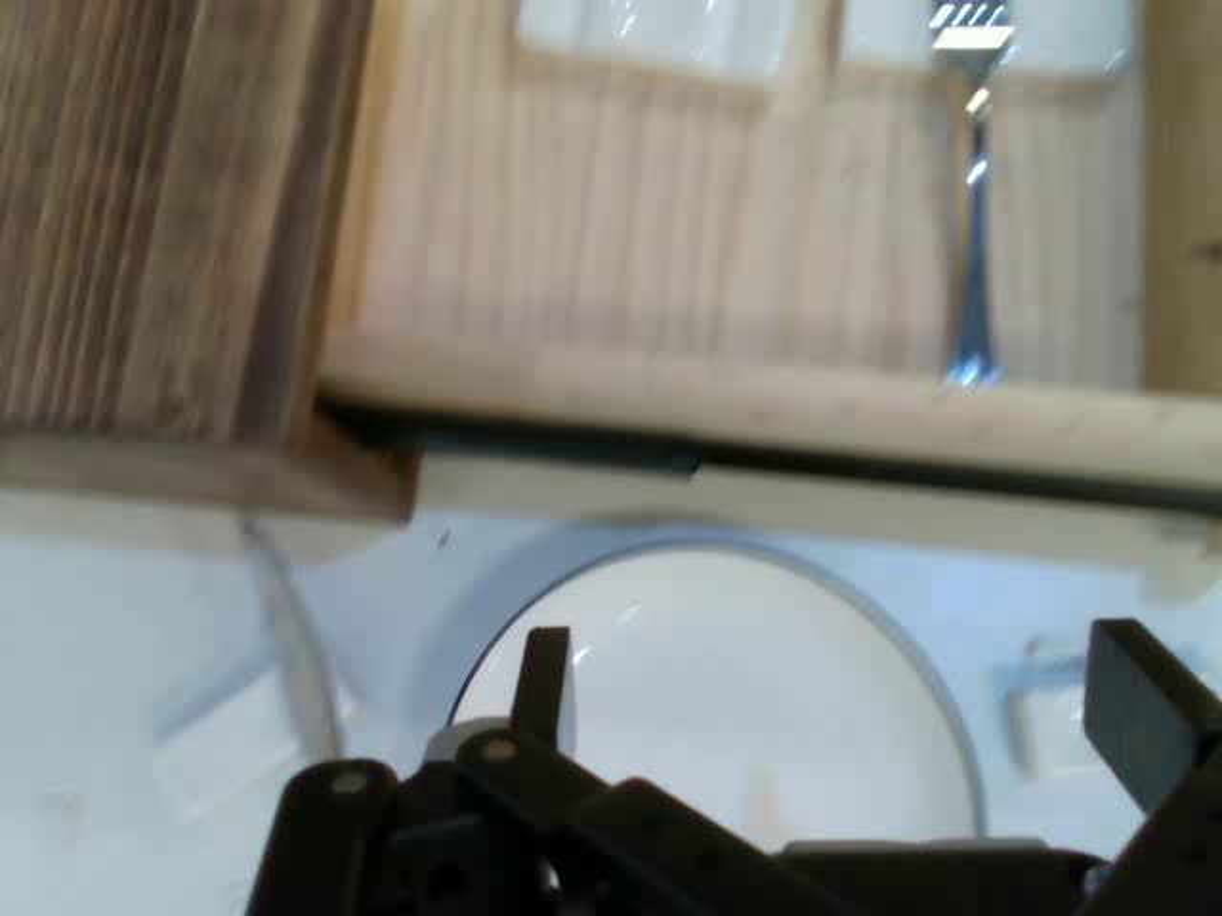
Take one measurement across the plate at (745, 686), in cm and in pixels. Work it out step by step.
Real size ≈ 16.6 cm
Edges: (533, 604), (976, 787)
Size in pixels = √((976 − 533)² + (787 − 604)²) = 479 px
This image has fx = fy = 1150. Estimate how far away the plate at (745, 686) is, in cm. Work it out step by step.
Depth = focal length × real size ÷ size in pixels = 1150 × 16.6 ÷ 479 = 39.9 cm
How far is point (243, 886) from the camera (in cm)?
42.1
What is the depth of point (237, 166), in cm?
33.6
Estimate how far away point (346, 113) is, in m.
0.343
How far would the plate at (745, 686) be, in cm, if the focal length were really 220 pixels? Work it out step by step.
Depth = focal length × real size ÷ size in pixels = 220 × 16.6 ÷ 479 = 7.6 cm
